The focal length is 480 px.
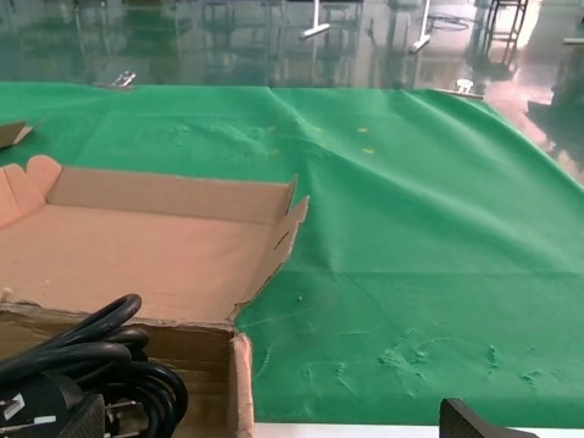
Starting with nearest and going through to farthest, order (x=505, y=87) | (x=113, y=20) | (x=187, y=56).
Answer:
(x=505, y=87) < (x=187, y=56) < (x=113, y=20)

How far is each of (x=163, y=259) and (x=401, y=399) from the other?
187 millimetres

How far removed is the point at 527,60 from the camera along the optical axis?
3.253m

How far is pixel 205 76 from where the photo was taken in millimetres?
2925

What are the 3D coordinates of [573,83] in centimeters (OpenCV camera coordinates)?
(167.0, -80.6, 293.9)

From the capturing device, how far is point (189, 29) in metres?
3.712

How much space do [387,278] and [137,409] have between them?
20.4 cm

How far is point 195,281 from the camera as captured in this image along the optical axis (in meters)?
0.323

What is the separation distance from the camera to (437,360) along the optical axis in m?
0.303

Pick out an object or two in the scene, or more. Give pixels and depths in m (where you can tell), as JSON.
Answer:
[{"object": "cables", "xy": [48, 382]}, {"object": "wall", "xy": [243, 400], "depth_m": 0.213}]

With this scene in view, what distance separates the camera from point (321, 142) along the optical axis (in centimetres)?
55.9

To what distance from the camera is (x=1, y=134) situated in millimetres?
483

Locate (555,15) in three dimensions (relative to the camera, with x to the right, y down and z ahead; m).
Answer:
(2.208, -1.714, 4.133)

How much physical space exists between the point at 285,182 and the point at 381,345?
0.217 meters

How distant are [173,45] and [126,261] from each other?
341.7 centimetres

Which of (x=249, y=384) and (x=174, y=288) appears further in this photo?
(x=174, y=288)

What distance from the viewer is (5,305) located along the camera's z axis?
0.896ft

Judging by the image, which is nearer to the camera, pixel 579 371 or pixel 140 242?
pixel 579 371
